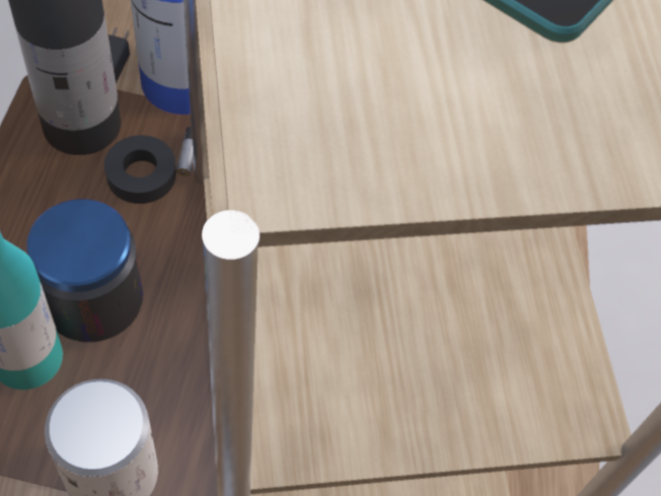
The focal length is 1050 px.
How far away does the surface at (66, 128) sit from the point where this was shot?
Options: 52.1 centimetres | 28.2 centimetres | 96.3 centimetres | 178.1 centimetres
96.3 centimetres
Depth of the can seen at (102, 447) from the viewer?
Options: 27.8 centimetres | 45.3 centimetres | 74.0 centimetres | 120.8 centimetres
74.0 centimetres
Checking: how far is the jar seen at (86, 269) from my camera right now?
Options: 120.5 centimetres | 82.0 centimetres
82.0 centimetres
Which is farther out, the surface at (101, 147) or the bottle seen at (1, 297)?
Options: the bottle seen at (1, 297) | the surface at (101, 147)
the surface at (101, 147)
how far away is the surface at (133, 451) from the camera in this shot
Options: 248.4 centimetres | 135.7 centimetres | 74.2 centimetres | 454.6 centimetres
74.2 centimetres
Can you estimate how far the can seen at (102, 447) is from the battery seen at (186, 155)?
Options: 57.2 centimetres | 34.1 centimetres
34.1 centimetres
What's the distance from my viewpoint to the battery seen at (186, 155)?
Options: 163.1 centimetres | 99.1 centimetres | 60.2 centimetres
99.1 centimetres
